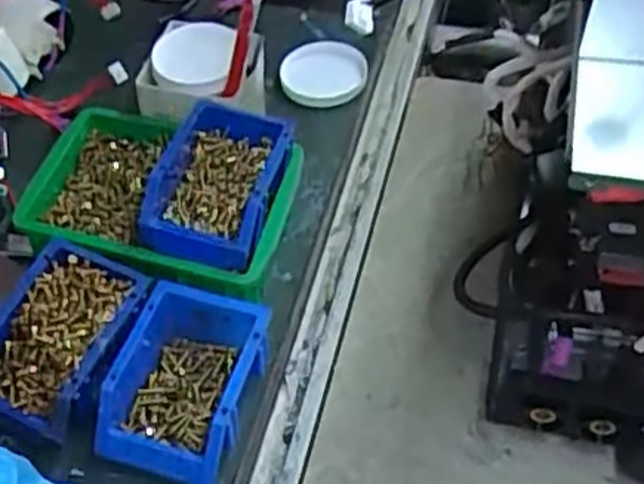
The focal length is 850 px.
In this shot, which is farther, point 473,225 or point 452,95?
point 452,95

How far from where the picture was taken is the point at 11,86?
0.93 metres

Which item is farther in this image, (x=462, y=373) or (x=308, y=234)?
(x=308, y=234)

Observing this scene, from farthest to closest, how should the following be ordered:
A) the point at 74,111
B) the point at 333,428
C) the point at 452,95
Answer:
the point at 452,95 > the point at 74,111 > the point at 333,428

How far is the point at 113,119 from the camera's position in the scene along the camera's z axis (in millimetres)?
882

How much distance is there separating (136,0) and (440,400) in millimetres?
661

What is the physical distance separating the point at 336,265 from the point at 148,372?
0.796ft

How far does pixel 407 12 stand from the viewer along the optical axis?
1.20 m

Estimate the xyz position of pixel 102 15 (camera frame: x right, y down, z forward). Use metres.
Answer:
(-0.274, -0.283, 1.056)

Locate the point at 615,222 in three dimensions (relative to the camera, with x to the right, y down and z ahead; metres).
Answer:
(0.246, -0.015, 0.752)

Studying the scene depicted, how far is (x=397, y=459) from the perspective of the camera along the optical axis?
736 mm

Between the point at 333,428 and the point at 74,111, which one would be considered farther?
the point at 74,111

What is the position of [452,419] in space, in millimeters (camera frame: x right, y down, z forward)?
(115, 158, 760)

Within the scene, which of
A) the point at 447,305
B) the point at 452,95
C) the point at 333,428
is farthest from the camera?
the point at 452,95

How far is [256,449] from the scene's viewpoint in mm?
739

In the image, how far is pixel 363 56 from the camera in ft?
3.57

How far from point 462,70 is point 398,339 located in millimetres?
449

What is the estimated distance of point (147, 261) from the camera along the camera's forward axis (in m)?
0.76

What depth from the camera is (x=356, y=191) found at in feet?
3.18

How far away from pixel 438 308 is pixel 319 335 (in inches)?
4.72

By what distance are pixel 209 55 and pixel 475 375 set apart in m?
0.43

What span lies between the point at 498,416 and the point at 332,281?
0.23 m

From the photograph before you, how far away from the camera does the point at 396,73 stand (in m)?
1.11
